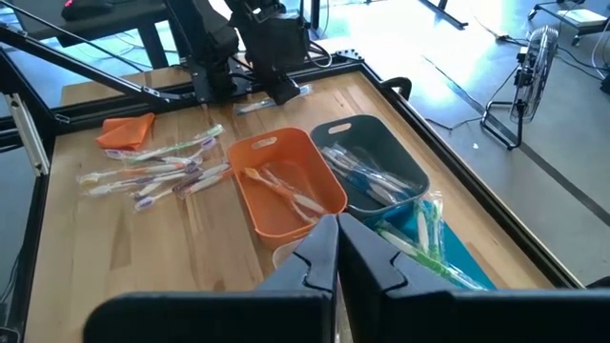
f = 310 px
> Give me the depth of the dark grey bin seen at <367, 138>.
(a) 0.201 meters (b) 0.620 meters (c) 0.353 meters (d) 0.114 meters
(b) 0.620 meters
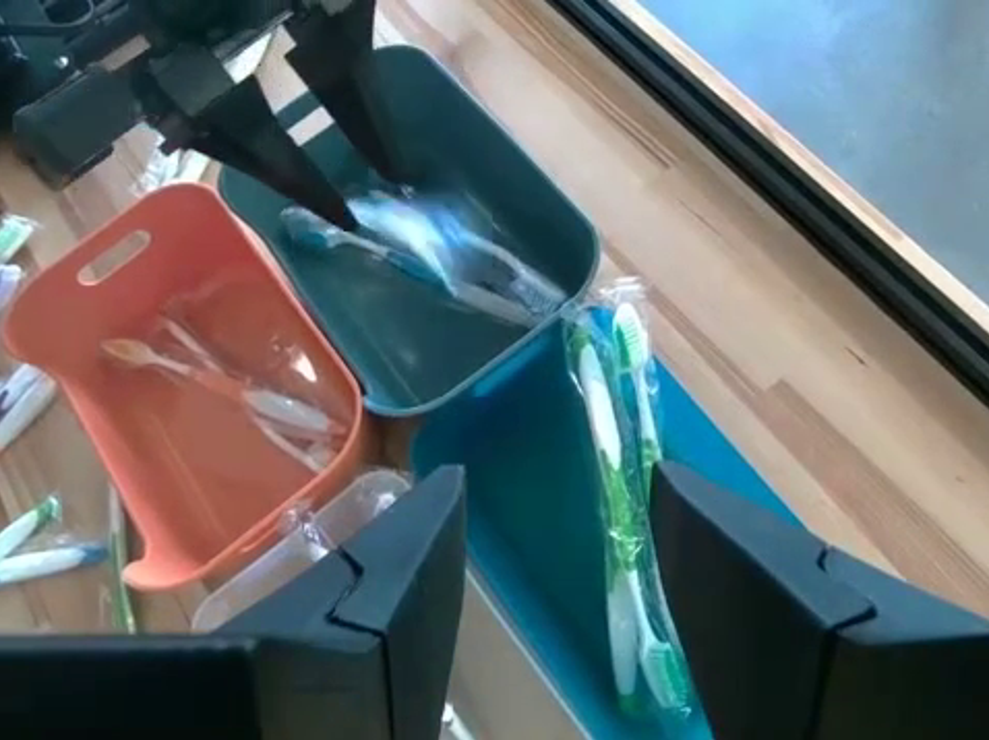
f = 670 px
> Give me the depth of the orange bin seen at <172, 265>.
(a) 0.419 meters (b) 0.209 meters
(a) 0.419 meters
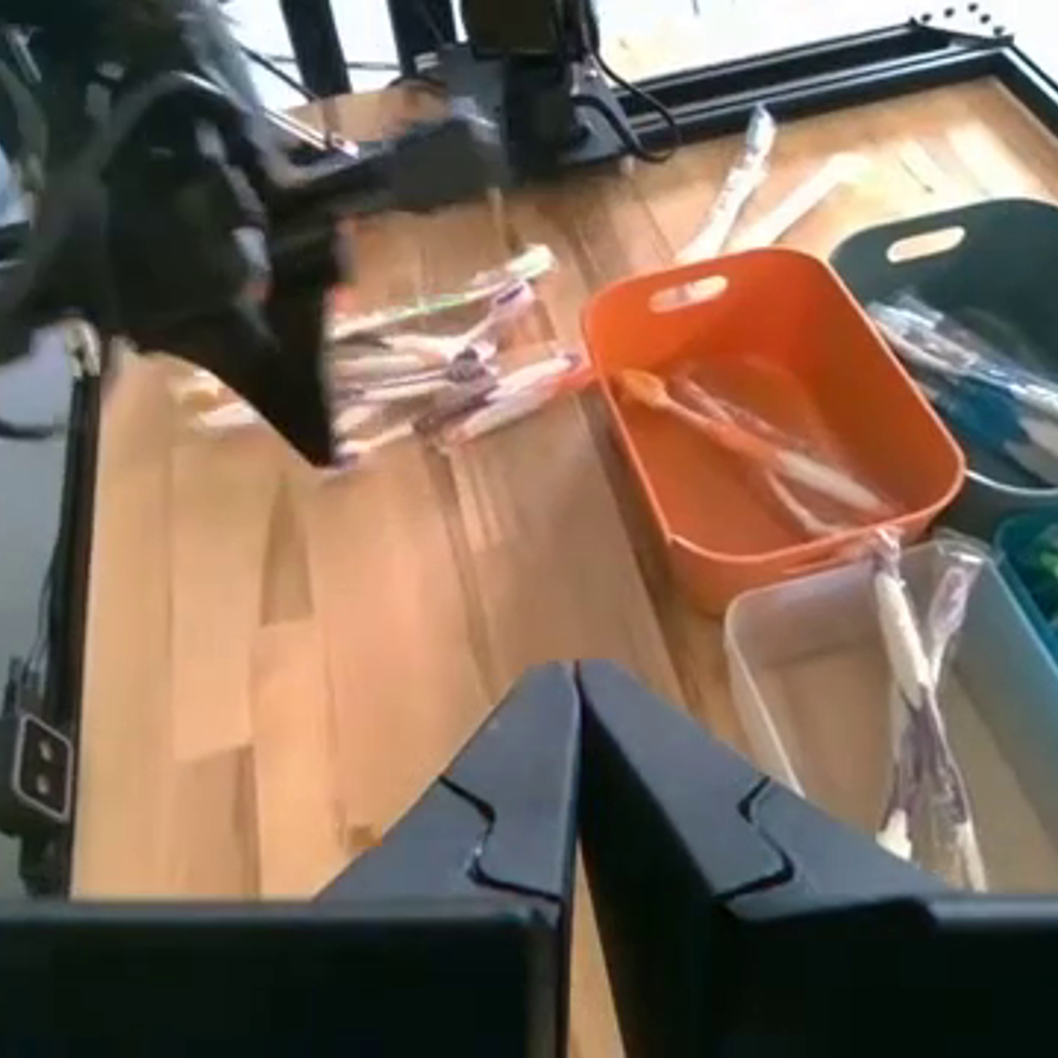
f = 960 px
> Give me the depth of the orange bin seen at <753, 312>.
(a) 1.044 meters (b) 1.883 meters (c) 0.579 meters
(c) 0.579 meters
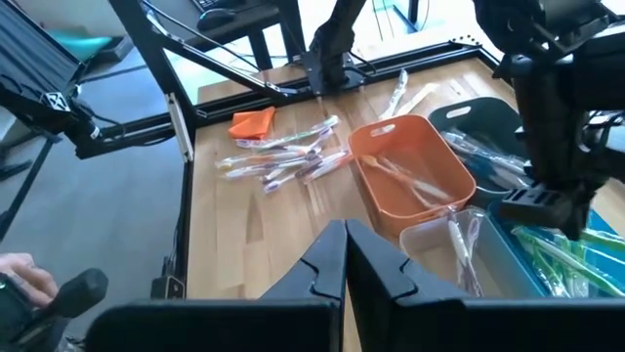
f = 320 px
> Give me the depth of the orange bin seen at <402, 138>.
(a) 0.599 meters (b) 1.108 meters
(a) 0.599 meters
